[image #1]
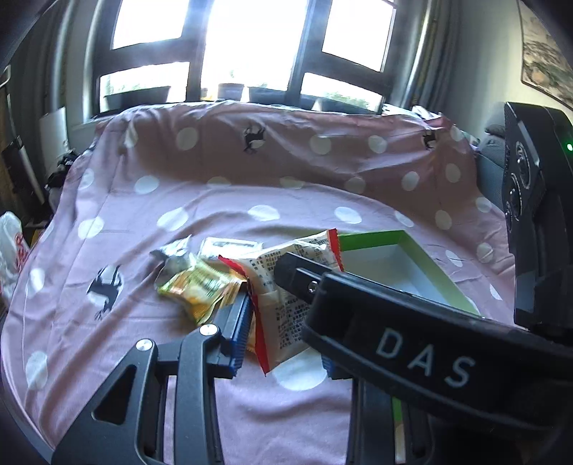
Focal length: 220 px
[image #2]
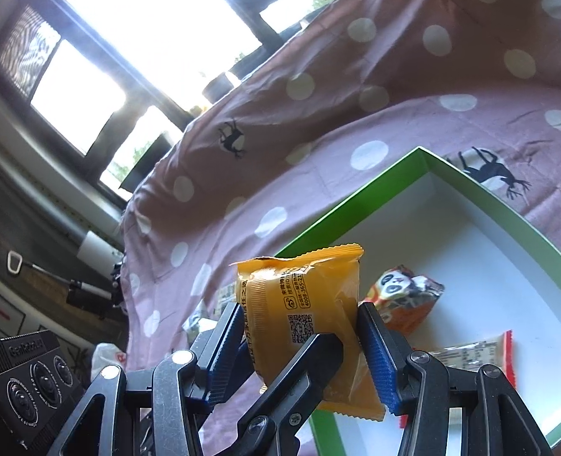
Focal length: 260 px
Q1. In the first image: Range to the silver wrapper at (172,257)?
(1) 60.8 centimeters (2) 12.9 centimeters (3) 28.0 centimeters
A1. (3) 28.0 centimeters

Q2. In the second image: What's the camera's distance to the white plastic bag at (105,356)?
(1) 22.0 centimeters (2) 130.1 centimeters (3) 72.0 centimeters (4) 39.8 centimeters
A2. (3) 72.0 centimeters

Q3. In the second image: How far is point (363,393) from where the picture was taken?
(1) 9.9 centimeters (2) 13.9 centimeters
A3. (1) 9.9 centimeters

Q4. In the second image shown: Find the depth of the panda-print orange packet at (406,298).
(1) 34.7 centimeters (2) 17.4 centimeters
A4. (2) 17.4 centimeters

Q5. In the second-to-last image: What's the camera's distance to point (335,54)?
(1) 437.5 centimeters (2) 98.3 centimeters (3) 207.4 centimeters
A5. (2) 98.3 centimeters

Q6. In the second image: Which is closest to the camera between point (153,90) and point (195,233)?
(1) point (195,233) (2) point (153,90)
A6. (1) point (195,233)

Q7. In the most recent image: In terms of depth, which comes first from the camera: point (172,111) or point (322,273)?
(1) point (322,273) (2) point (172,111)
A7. (1) point (322,273)

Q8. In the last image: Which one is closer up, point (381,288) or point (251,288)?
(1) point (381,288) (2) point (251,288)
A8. (2) point (251,288)

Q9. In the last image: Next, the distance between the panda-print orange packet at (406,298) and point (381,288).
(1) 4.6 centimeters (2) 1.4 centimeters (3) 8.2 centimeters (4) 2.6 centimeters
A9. (4) 2.6 centimeters

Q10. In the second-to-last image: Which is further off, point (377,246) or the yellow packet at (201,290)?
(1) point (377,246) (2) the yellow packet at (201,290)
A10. (1) point (377,246)

